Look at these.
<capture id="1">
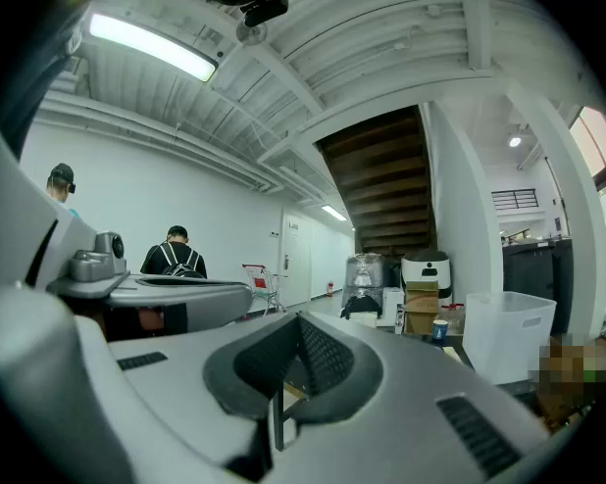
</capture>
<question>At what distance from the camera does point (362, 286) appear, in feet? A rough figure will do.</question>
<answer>6</answer>
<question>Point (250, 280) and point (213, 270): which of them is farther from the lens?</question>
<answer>point (250, 280)</answer>
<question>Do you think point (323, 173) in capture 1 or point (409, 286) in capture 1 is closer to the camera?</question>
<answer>point (409, 286) in capture 1</answer>
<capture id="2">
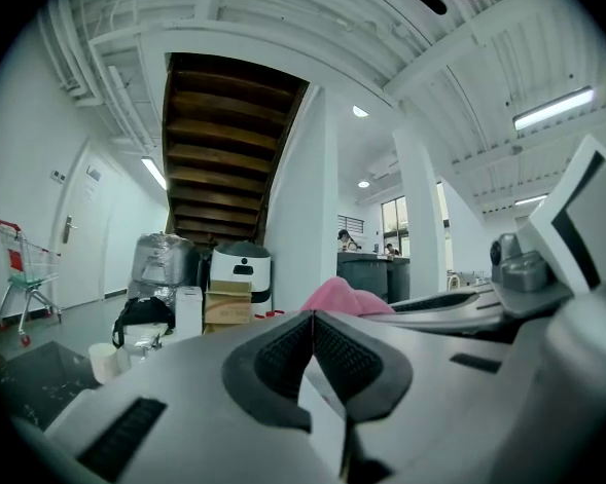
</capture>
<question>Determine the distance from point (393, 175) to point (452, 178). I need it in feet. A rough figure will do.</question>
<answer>15</answer>
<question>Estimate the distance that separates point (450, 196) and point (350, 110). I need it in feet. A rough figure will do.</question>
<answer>15</answer>
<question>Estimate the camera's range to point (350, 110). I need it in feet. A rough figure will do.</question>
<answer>12</answer>
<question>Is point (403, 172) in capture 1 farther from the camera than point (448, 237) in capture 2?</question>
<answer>No</answer>
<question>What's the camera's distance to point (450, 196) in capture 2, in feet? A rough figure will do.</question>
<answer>14</answer>
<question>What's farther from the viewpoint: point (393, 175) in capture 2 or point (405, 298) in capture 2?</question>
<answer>point (393, 175) in capture 2</answer>
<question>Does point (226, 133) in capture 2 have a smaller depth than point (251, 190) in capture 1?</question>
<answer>Yes</answer>
